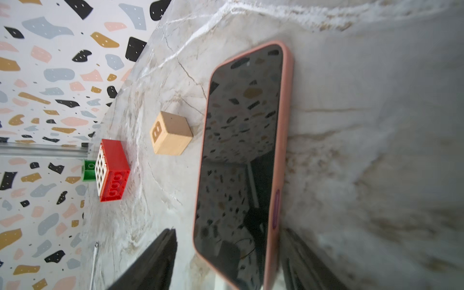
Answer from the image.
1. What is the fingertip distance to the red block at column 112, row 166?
262 millimetres.
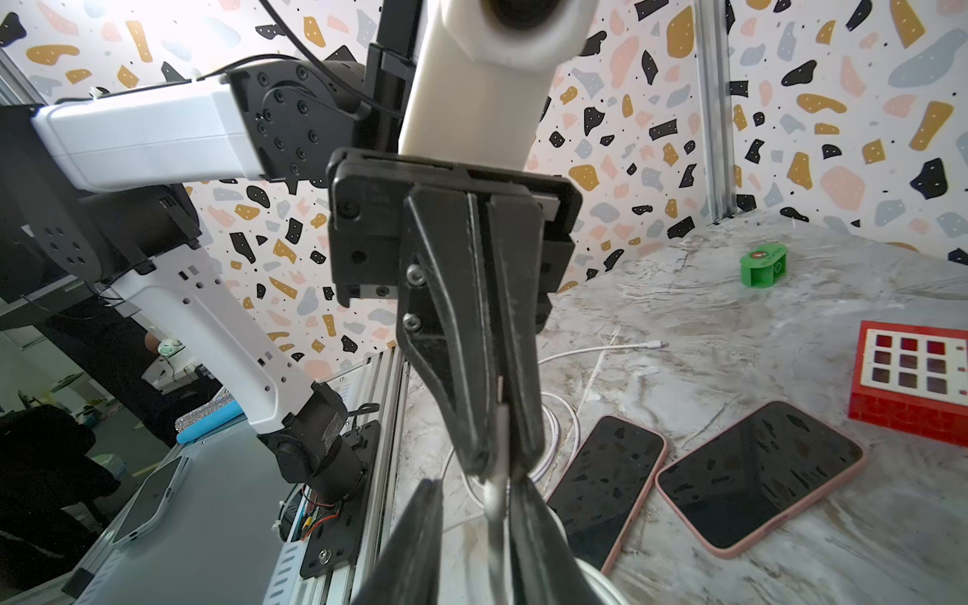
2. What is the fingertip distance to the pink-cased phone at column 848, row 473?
343 millimetres.
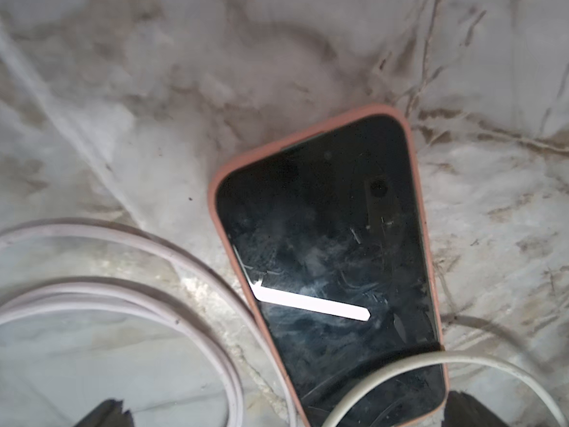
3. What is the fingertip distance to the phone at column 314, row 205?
62 millimetres.
